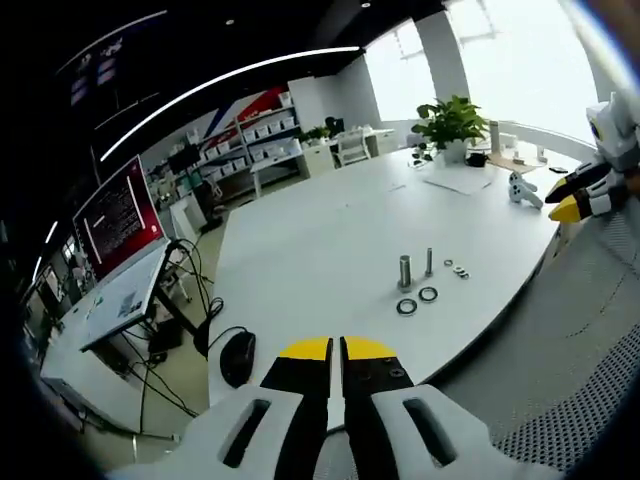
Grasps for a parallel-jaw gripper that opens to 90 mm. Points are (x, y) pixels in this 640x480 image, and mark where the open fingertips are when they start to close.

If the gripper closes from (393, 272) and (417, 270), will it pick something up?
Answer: Yes

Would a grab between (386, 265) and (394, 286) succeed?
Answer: No

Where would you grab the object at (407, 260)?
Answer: [[395, 274], [415, 269]]

